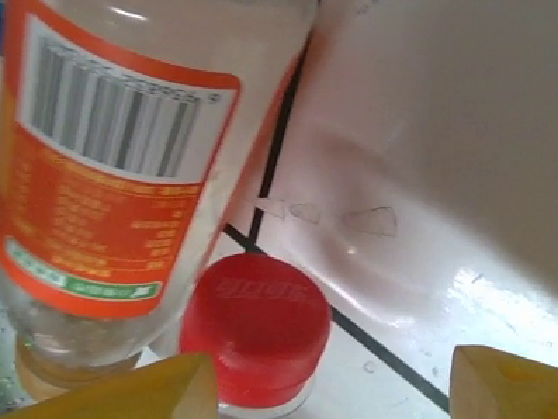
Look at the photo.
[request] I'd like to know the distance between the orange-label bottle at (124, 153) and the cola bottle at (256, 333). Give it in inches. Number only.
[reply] 1.6
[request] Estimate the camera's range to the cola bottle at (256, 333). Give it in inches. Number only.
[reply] 4.2
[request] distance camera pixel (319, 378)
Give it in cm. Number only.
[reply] 15.6
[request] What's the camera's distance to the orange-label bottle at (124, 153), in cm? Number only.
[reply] 10.5
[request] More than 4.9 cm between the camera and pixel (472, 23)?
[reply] Yes
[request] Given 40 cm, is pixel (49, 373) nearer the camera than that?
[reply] Yes
